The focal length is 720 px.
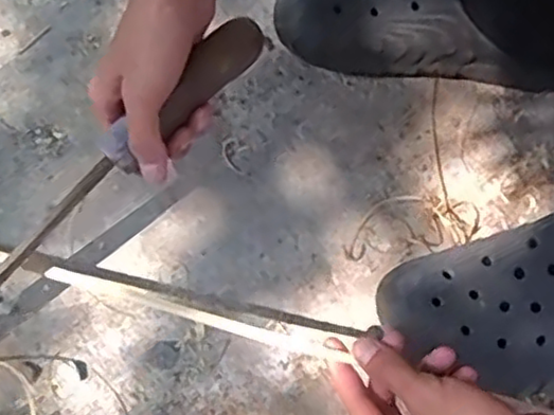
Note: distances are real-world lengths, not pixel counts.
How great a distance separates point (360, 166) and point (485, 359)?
0.192m

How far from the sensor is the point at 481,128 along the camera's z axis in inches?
25.22

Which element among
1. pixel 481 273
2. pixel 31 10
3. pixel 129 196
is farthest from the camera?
pixel 31 10

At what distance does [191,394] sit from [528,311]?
0.254 m

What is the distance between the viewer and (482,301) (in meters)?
0.528

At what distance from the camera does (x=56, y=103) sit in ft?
2.051

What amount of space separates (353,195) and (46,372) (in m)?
0.282

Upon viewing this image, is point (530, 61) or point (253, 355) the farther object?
point (530, 61)

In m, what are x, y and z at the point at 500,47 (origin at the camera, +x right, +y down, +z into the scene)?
(0.184, -0.132, 0.605)

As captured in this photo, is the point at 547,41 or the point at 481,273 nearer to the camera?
the point at 481,273

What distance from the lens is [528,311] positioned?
52.3 centimetres

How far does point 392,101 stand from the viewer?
2.120 ft

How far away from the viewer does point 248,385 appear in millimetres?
542

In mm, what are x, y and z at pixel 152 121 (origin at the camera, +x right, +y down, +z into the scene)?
(-82, -56, 471)

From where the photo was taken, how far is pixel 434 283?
1.738 feet

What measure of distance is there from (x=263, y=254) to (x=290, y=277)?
0.096 ft

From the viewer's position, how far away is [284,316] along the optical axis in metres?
0.565

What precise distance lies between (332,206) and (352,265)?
0.173 ft

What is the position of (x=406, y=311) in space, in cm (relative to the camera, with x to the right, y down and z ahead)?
(9.3, 7.5, 52.1)

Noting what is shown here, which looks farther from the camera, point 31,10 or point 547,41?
point 31,10

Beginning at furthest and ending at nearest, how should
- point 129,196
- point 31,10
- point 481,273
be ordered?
point 31,10, point 129,196, point 481,273

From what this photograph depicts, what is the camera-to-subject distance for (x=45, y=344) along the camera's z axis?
1.778ft

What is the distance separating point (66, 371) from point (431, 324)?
27.3 centimetres
